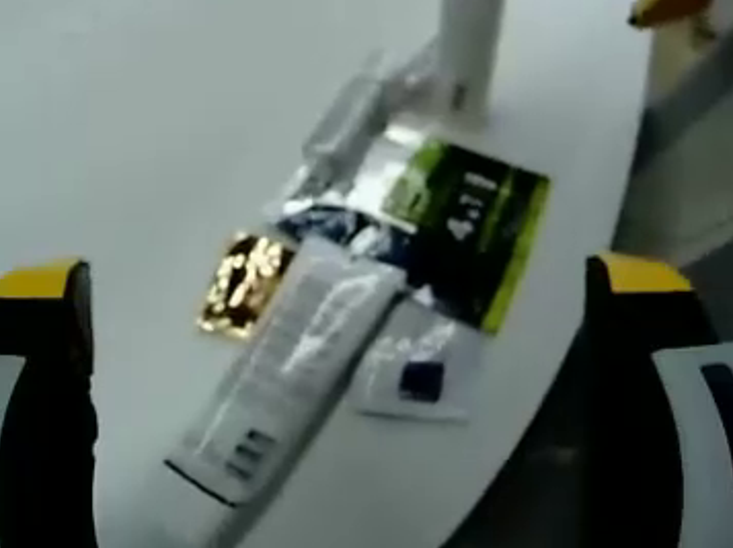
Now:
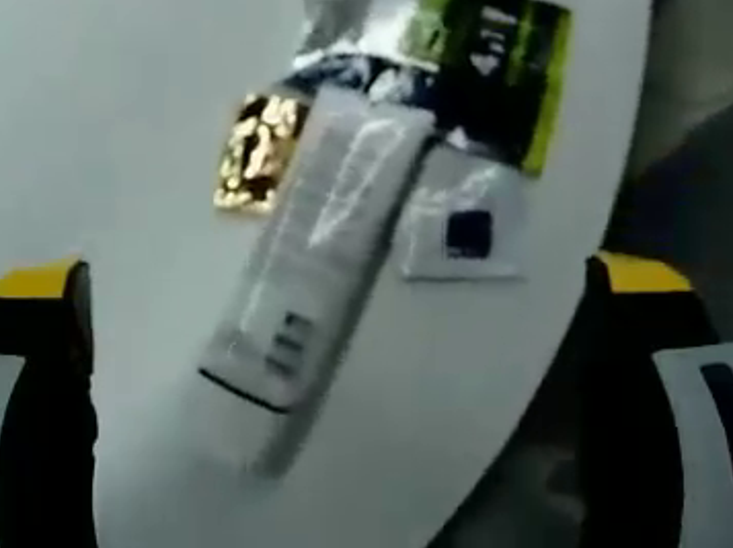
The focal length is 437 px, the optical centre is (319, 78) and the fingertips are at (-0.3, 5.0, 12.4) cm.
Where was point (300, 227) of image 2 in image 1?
[272, 359]
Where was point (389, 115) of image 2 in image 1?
[364, 272]
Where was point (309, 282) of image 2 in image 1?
[273, 407]
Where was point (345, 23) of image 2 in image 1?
[338, 175]
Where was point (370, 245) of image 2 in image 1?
[333, 380]
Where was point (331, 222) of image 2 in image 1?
[300, 359]
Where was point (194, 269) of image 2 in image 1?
[170, 376]
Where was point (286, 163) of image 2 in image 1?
[267, 300]
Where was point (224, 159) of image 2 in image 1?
[212, 286]
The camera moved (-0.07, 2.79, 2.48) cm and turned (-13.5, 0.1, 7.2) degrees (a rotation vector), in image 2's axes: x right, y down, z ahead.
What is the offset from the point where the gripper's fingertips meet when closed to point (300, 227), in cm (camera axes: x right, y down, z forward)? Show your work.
In image 1: (272, 359)
Lens distortion: too large to triangulate
Estimated depth ~ 17.4 cm
Right of the camera ~ -0.8 cm
Down from the camera ~ 6.2 cm
Offset = (right, down, depth) - fingertips = (-0.8, 6.2, 17.4) - (-0.3, 5.0, 12.4) = (-0.5, 1.2, 5.0) cm
Between the fingers? no
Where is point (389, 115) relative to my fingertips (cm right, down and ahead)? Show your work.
In image 1: (364, 272)
Lens distortion: too large to triangulate
Estimated depth ~ 21.2 cm
Right of the camera = (x - centre x) * depth / focal length = (389 - 319) * 21.2 / 437 = 3.4 cm
Down from the camera = (y - centre y) * depth / focal length = (115 - 78) * 21.2 / 437 = 1.8 cm
Offset = (right, down, depth) - fingertips = (3.4, 1.8, 21.2) - (-0.3, 5.0, 12.4) = (3.7, -3.2, 8.8) cm
Between the fingers? no
